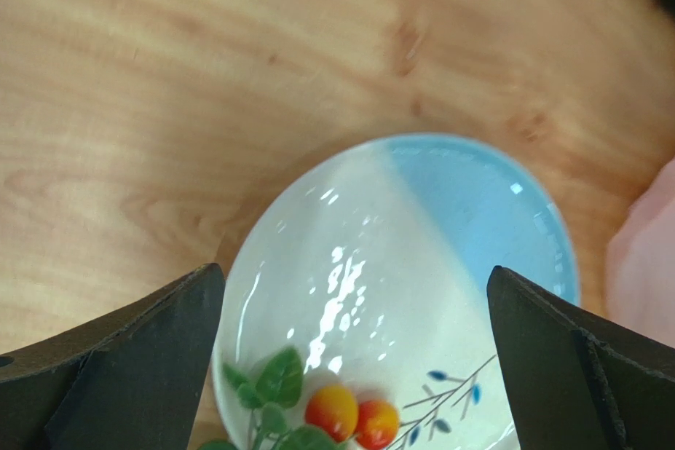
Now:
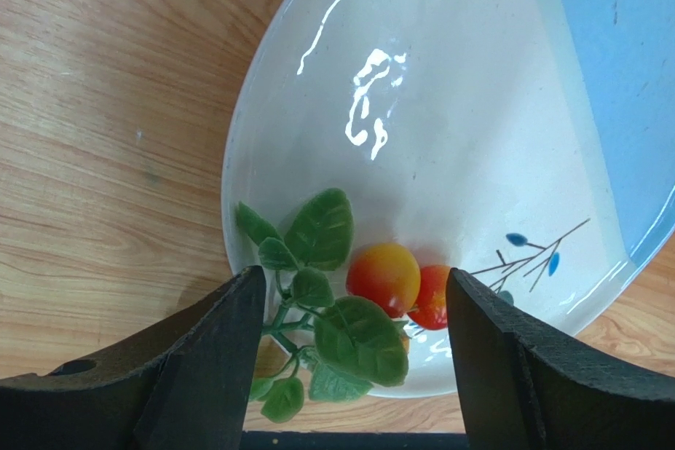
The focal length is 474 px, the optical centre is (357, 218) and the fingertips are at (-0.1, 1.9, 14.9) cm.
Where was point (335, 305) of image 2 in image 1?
[292, 433]
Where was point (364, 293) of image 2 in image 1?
[315, 422]
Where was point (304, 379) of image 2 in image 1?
out of view
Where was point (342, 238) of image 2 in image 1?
[297, 383]
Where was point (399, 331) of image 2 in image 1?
out of view
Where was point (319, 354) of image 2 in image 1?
out of view
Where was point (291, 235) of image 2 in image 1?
[261, 382]
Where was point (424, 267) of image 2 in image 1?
[363, 402]
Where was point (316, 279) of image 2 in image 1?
[279, 414]
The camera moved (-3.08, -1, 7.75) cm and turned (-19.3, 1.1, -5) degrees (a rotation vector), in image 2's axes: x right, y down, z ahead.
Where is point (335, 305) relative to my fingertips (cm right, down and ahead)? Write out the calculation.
Same point in image 1: (292, 433)
Lens distortion: small
With the camera's turn undone = (292, 433) rotated by (19.3, -1.1, 5) degrees = (278, 255)
Disparity in x = 278 − 335 = -57 px
Pixels from centre = 278 − 357 = -79 px
Depth = (focal length × move right − pixels from centre × move ahead) ÷ disparity = (474 × (-3.08) − (-79) × 7.75) ÷ (-57) = (-1459.92 − (-612.25)) ÷ (-57) = -847.67 ÷ (-57) = 14.9 cm
Right of the camera = (x − centre x) × depth ÷ focal length = (335 − 357) × 14.9 ÷ 474 = -0.7 cm
Down from the camera = (y − centre y) × depth ÷ focal length = (305 − 218) × 14.9 ÷ 474 = 2.7 cm
From the fingertips = (right, down, depth) − fingertips = (-0.7, 2.7, 14.9) − (-0.1, 1.9, 14.9) = (-0.6, 0.8, 0.0) cm
Between the fingers? yes
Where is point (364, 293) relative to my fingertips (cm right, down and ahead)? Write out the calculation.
Same point in image 1: (315, 422)
Lens distortion: small
With the camera's turn undone = (315, 422) rotated by (19.3, -1.1, 5) degrees = (300, 247)
Disparity in x = 300 − 364 = -64 px
Pixels from centre = 300 − 357 = -57 px
Depth = (focal length × move right − pixels from centre × move ahead) ÷ disparity = (474 × (-3.08) − (-57) × 7.75) ÷ (-64) = (-1459.92 − (-441.75)) ÷ (-64) = -1018.17 ÷ (-64) = 15.9 cm
Right of the camera = (x − centre x) × depth ÷ focal length = (364 − 357) × 15.9 ÷ 474 = 0.2 cm
Down from the camera = (y − centre y) × depth ÷ focal length = (293 − 218) × 15.9 ÷ 474 = 2.5 cm
From the fingertips = (right, down, depth) − fingertips = (0.2, 2.5, 15.9) − (-0.1, 1.9, 14.9) = (0.3, 0.6, 1.0) cm
Between the fingers? maybe
